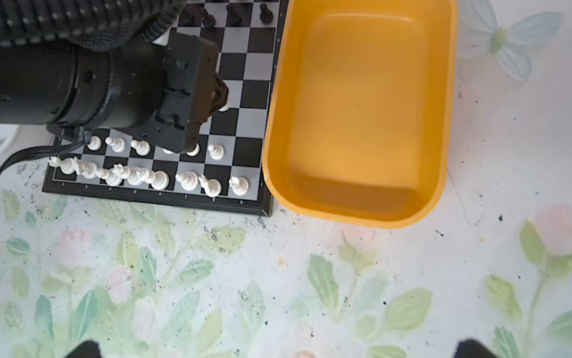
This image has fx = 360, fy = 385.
measured depth of the surface at <26, 248>: 44 cm
estimated depth of the surface at <288, 317>: 38 cm
the surface at <399, 59> to the surface at <19, 296> straight line: 51 cm
the surface at <358, 195> → the surface at <26, 248> length: 40 cm
the surface at <399, 59> depth value: 40 cm
the surface at <249, 44> depth: 42 cm
the surface at <439, 69> camera range: 35 cm
distance from the surface at <249, 44> to the surface at <439, 69>: 21 cm
